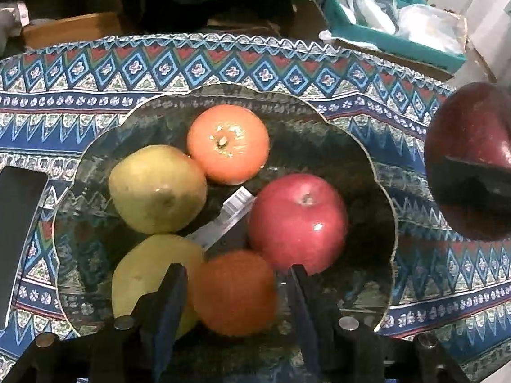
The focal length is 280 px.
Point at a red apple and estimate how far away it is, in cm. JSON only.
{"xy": [298, 215], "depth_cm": 16.2}
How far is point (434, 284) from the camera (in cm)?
19.4
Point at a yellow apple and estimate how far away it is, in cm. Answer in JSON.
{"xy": [158, 189], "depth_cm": 16.3}
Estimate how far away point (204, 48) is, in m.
0.274
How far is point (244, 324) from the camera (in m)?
0.116
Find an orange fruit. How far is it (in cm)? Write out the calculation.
Pixel: (228, 140)
Endpoints: (204, 111), (255, 174)
Apparent size = sqrt((255 - 204)**2 + (174 - 111)**2) = 81 px
Real size ~ 6.1 cm
Depth = focal length * real size / apparent size = 280 * 6.1 / 81 = 21.1 cm
